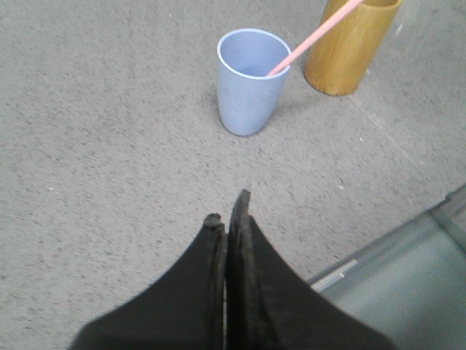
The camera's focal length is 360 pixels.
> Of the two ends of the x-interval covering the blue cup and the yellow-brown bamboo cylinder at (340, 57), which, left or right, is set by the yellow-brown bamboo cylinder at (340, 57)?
Right
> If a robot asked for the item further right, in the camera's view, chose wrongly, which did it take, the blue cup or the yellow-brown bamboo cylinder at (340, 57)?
The blue cup
